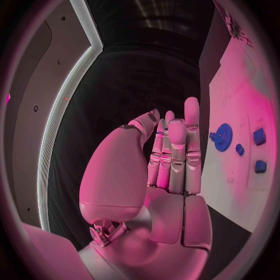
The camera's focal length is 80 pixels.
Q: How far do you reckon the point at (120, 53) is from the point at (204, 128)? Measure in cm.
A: Around 145.8 cm, point to point.
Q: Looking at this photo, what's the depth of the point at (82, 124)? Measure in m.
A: Approximately 0.799 m.
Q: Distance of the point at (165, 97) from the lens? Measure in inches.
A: About 26.1 in from the camera.
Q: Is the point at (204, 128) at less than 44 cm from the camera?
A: Yes.
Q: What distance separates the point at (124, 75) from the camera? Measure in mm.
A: Depth: 821 mm.
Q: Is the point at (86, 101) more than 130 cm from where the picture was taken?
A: No.
